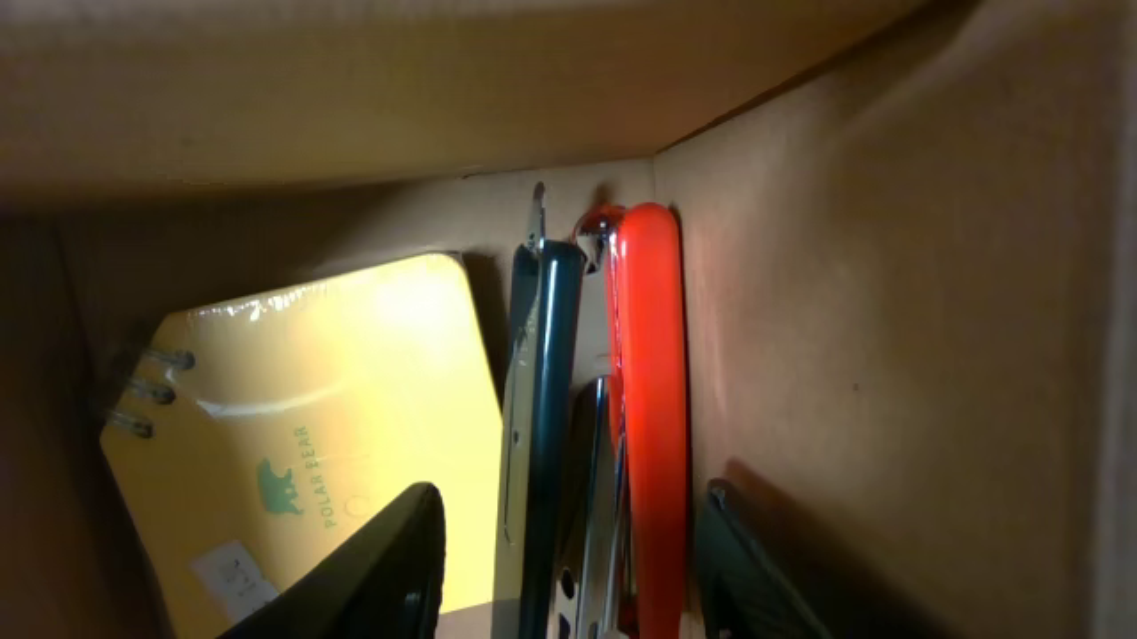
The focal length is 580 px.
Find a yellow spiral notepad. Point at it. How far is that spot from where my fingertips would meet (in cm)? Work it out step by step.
Where the fingertips would meet: at (562, 528), depth ≈ 9.5 cm
Yellow spiral notepad: at (322, 380), depth ≈ 12.1 cm
Ahead = object depth - fingertip depth = 12.1 - 9.5 = 2.6 cm
Right of the fingertips ≈ -5.1 cm
Down from the fingertips ≈ -2.1 cm
Total distance = √(ahead² + right² + down²) = √(2.6² + (-5.1)² + (-2.1)²) = 6.1 cm
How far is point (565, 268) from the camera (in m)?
0.110
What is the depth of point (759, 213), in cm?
8.9
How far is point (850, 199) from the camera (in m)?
0.069
